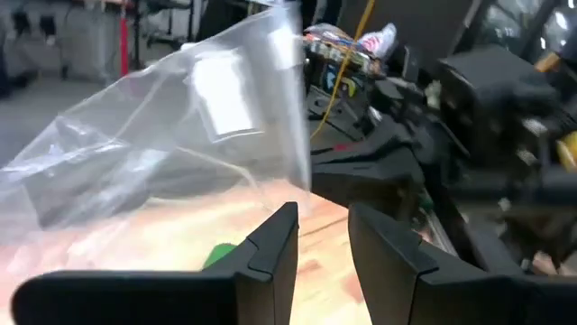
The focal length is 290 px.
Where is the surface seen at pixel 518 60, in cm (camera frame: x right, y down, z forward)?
(12.6, -5.8, 16.0)

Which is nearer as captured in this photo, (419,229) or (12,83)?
(419,229)

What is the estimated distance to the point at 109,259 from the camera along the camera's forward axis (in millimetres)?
348

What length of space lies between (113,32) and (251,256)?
3378 mm

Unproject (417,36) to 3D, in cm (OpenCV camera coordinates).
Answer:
(136.0, -138.3, 311.3)

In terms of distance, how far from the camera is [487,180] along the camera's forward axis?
17.2 centimetres

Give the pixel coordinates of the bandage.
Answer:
(219, 257)

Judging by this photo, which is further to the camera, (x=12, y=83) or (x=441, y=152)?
(x=12, y=83)

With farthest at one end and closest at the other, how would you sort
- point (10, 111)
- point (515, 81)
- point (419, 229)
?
1. point (10, 111)
2. point (419, 229)
3. point (515, 81)

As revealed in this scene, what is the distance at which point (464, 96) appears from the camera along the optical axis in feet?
0.531

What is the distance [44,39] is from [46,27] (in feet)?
0.386

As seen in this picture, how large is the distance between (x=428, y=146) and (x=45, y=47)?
3.916m

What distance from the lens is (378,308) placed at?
8.0cm

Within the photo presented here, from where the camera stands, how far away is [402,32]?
10.447 ft

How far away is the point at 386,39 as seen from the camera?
9.940ft

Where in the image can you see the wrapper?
(180,117)

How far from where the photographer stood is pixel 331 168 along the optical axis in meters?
0.192

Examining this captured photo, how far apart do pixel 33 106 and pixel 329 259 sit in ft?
8.612

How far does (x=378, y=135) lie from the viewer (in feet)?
0.675
